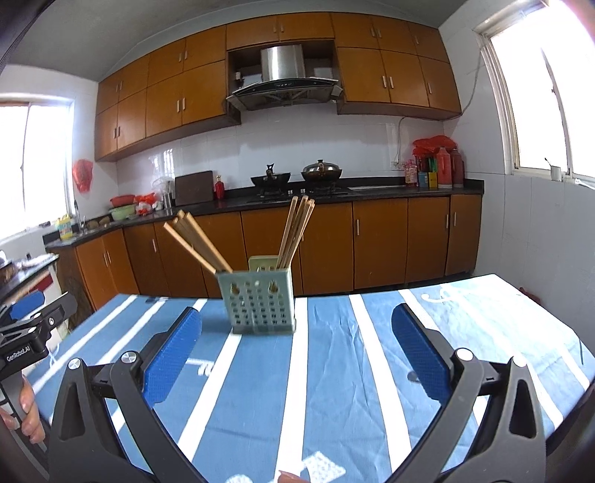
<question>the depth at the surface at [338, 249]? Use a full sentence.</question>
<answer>Relative to the camera, the surface at [338, 249] sits at a depth of 5.2 ft.</answer>
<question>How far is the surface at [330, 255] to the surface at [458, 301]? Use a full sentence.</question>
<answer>Measured in 3D, the distance from the surface at [330, 255] to the surface at [458, 301] is 3.8 ft.</answer>
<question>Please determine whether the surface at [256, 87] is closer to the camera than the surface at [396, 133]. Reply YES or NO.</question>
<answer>YES</answer>
